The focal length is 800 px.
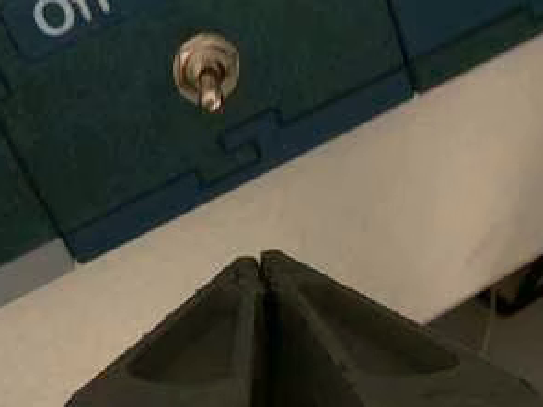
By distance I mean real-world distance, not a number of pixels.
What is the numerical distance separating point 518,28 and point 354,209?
0.12m

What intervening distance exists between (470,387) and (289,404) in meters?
0.04

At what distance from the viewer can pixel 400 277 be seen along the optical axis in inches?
13.78

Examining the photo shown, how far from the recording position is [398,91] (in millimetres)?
214

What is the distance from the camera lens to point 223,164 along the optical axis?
0.20 metres

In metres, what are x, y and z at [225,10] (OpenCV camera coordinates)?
(-0.011, -0.047, 0.189)

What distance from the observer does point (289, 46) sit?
19.8 centimetres

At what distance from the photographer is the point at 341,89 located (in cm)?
20.8

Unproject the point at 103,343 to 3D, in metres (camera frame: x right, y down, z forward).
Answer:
(-0.066, 0.055, 0.313)

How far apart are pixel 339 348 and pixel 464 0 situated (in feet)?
0.46

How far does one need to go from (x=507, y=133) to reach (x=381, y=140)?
0.06m

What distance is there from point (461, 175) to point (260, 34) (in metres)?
0.17

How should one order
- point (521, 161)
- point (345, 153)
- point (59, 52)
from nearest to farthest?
point (59, 52) → point (345, 153) → point (521, 161)

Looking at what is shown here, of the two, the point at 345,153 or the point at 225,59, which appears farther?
the point at 345,153

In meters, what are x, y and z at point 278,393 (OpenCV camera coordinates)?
(0.001, 0.029, 0.127)

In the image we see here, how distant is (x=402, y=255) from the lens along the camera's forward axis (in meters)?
0.35

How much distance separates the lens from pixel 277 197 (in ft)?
1.03

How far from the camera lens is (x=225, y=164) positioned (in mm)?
204

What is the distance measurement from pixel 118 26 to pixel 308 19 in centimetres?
4.8

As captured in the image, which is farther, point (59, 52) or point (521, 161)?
point (521, 161)

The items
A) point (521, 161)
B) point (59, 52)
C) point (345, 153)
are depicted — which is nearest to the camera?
point (59, 52)

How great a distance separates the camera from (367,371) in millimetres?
92
